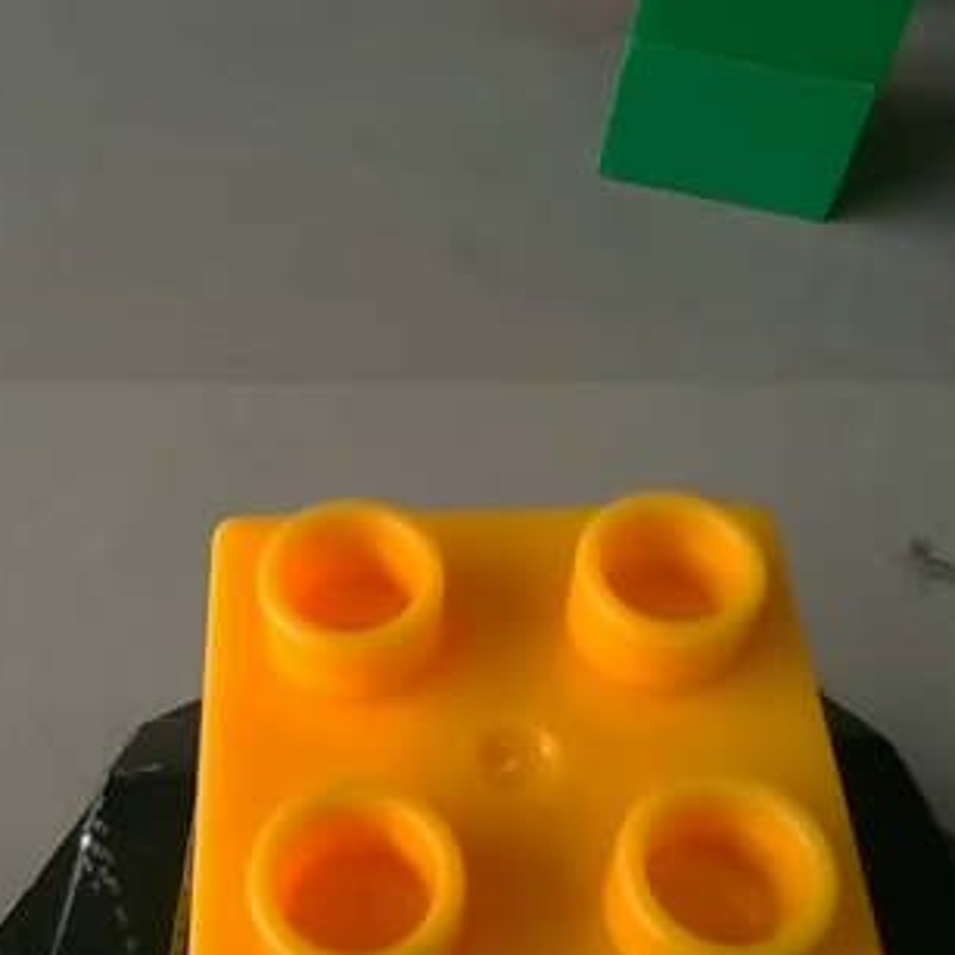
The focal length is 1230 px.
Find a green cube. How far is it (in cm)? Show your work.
Location: (707, 125)
Endpoints: (614, 105), (849, 152)
Apparent size = sqrt((849 - 614)**2 + (152 - 105)**2) = 240 px
True size ~ 3.2 cm
Depth = focal length * true size / apparent size = 1230 * 3.2 / 240 = 16.4 cm
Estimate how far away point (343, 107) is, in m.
0.190
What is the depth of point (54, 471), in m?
0.136
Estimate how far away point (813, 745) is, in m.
0.069
